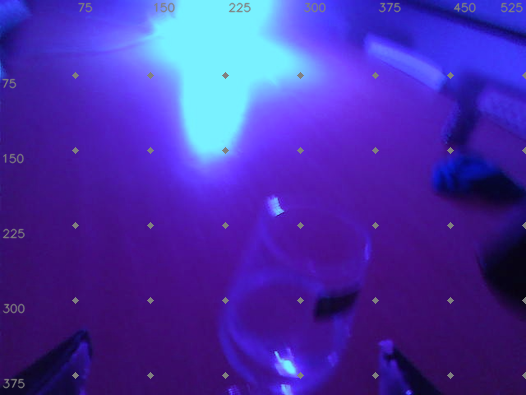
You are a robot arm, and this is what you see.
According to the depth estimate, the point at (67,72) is 89.7 centimeters from the camera.
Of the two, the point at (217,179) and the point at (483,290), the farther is the point at (217,179).
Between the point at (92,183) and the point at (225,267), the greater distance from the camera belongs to the point at (92,183).
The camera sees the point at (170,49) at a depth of 119.6 centimeters.
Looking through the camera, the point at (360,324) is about 42.2 centimeters away.
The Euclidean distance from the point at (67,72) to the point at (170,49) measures 38.5 centimeters.
